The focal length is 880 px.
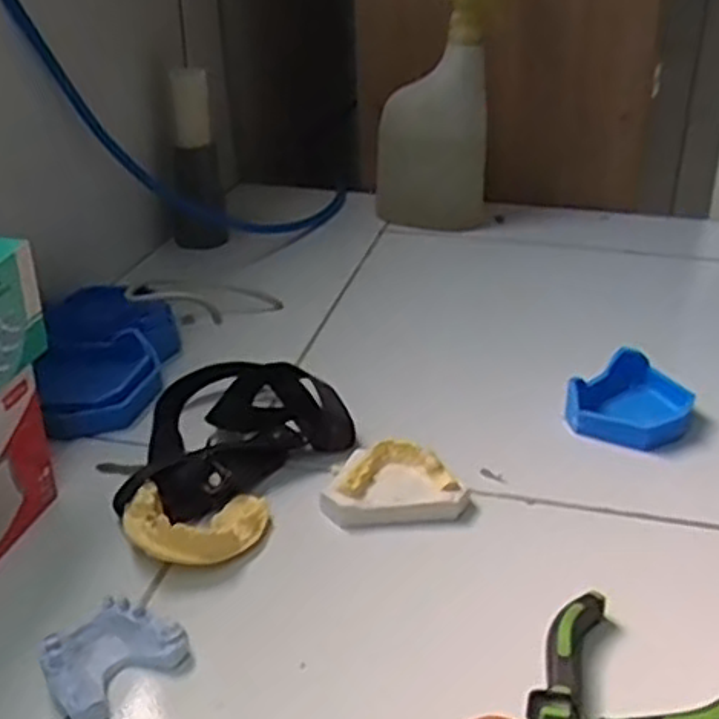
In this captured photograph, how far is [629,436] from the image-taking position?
0.53m

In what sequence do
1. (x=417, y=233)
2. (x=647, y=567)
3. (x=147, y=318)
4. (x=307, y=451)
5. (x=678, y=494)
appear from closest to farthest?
(x=647, y=567)
(x=307, y=451)
(x=147, y=318)
(x=417, y=233)
(x=678, y=494)

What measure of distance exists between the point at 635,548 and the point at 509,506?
0.223ft

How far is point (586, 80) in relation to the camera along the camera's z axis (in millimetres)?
817

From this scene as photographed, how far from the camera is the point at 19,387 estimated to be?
0.44 meters

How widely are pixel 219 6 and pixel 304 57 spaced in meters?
0.09

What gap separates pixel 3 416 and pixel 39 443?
39mm

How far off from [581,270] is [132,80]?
0.45 m

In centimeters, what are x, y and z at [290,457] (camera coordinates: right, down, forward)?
(-4.1, 5.8, 52.2)

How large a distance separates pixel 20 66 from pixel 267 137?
36.8 centimetres

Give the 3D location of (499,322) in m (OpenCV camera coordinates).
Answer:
(0.140, -0.037, 0.886)

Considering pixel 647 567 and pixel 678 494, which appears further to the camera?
pixel 678 494

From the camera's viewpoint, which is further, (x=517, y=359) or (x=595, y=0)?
(x=517, y=359)

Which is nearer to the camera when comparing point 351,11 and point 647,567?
point 647,567

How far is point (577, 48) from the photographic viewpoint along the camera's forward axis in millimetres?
804

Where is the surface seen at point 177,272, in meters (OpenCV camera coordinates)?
(-0.166, -0.080, 0.803)

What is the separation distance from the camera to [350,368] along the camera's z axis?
92.6 cm

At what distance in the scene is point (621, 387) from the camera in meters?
0.58

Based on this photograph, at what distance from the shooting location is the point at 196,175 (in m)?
0.77

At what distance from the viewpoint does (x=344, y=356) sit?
92.3cm

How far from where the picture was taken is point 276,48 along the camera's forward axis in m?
0.87

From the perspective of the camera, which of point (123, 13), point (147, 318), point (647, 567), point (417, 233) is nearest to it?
point (647, 567)

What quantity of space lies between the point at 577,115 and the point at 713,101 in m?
0.82
